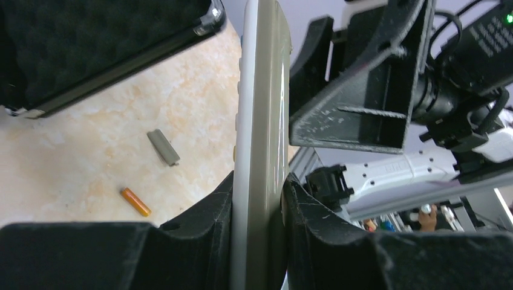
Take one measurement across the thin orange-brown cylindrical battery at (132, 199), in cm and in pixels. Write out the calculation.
Physical size ≈ 4.3 cm
Endpoints: (123, 189), (148, 215)
Size in pixels = √((148 − 123)² + (215 − 189)²) = 36 px
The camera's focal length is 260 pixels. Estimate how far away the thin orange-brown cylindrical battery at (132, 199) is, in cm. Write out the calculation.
Depth = focal length × physical size ÷ size in pixels = 260 × 4.3 ÷ 36 = 31.1 cm
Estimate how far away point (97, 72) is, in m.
0.22
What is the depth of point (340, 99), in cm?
15.1
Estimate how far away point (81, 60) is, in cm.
23.1
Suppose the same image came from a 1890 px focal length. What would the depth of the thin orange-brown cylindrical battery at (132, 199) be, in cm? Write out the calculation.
Depth = focal length × physical size ÷ size in pixels = 1890 × 4.3 ÷ 36 = 225.8 cm
